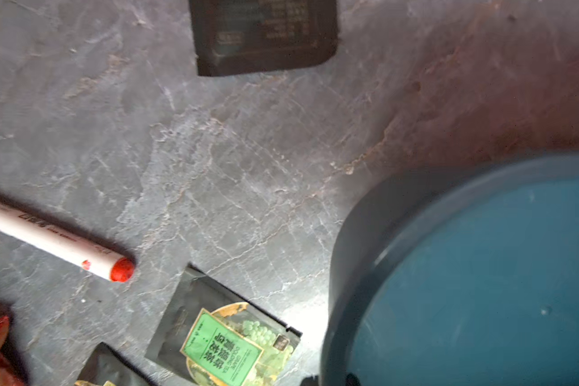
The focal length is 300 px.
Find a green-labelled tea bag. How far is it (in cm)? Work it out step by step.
Pixel: (219, 343)
Edges: (165, 310), (276, 378)
Apparent size = √((276 - 165)² + (378 - 310)²) = 130 px
Actual size ≈ 9.1 cm
Depth = focal length · actual size / apparent size = 300 · 9.1 / 130 = 21.0 cm
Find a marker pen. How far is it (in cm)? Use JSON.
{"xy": [31, 235], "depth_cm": 19.6}
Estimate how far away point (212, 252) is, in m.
0.200
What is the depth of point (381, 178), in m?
0.176
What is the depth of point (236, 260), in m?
0.200
